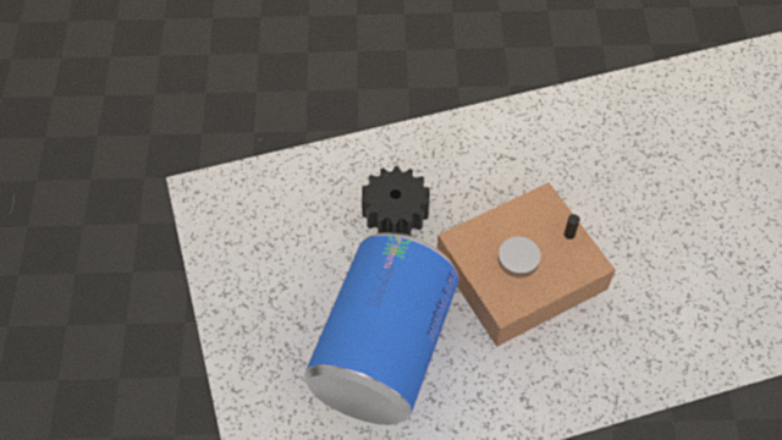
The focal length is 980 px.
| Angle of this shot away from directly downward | 32° |
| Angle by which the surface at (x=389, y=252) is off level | 14° |
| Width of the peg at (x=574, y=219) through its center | 0.009 m |
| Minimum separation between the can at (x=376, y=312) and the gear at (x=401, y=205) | 0.032 m |
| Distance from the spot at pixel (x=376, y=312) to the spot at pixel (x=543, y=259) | 0.139 m |
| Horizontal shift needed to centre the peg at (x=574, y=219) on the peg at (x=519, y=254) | 0.043 m |
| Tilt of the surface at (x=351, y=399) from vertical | 0° |
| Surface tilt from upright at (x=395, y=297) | 81° |
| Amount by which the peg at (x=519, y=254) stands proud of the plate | 0.008 m |
